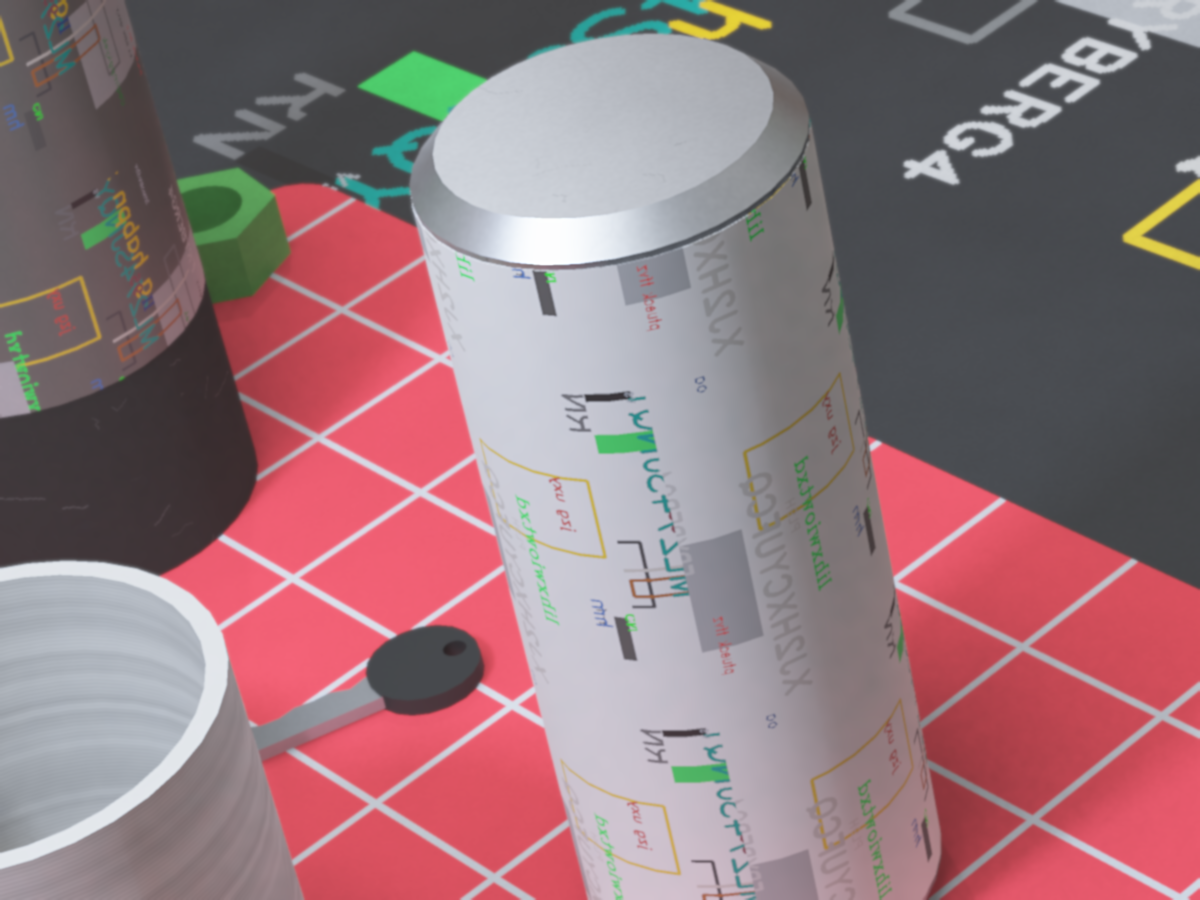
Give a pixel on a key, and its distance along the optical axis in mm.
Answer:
[389,684], 641 mm

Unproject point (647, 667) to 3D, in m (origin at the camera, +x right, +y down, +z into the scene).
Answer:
(0.006, 0.029, 0.533)

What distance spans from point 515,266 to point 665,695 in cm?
7.0

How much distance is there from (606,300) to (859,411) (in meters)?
0.05

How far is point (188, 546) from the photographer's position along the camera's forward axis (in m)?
0.68

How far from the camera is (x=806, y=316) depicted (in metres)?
0.51

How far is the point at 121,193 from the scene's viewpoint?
2.130ft

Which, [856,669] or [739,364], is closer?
[739,364]

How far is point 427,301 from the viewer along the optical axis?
2.422ft

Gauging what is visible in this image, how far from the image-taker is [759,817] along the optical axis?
1.795ft

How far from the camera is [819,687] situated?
1.769 feet

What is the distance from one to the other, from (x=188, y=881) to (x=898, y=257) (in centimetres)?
25.0

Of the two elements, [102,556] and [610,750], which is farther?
[102,556]

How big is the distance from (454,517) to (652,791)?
14.2 cm

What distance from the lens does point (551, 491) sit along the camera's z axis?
52.0 centimetres

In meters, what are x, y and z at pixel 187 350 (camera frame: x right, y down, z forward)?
(-0.070, -0.017, 0.672)

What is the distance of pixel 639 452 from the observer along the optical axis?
51.1cm
